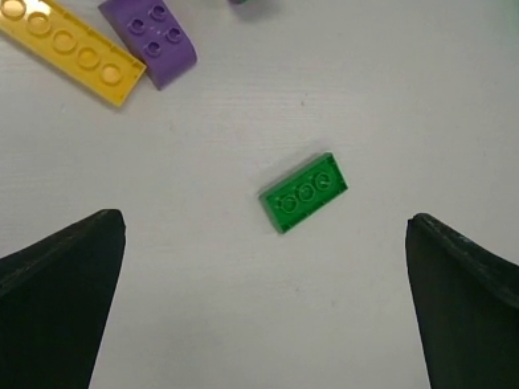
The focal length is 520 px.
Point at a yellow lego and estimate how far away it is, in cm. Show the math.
Pixel: (11, 3)
Edges: (44, 58), (73, 16)
Span in pixels = sqrt((73 - 44)^2 + (58 - 16)^2) = 51 px
Actual span: about 3.0 cm
Depth = focal length * actual span / span in pixels = 520 * 3.0 / 51 = 30.6 cm
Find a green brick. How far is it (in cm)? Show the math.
Pixel: (317, 183)
Edges: (270, 214), (339, 169)
Span in pixels = sqrt((339 - 270)^2 + (214 - 169)^2) = 82 px
Actual span: about 6.3 cm
Depth = focal length * actual span / span in pixels = 520 * 6.3 / 82 = 40.0 cm
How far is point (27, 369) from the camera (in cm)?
9.4
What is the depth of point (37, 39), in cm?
29.4
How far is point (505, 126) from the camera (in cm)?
47.8
